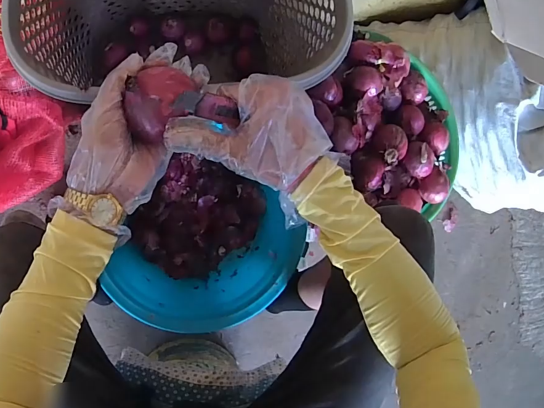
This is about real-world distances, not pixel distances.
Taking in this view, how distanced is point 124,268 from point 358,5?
0.78m

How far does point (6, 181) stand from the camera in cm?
59.7

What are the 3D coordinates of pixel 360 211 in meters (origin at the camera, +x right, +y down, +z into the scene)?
(0.081, 0.007, 0.339)

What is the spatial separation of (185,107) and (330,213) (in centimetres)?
15.2

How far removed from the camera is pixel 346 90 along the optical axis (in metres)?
0.56

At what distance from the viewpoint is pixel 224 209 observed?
78.9 centimetres

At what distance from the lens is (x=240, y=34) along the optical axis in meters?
0.77

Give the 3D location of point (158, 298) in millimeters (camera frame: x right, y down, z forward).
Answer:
(-205, 180, 678)

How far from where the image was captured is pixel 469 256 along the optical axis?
101.4 cm

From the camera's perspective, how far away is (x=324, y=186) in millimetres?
339

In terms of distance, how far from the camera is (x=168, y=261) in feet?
2.57

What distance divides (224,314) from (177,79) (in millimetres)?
494

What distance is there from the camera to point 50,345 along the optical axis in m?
0.26

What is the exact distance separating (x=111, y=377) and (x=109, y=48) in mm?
656

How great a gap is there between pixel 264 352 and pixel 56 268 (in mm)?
665

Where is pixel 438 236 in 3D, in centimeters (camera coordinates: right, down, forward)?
(46.7, 8.7, 97.6)

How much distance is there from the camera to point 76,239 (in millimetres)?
269
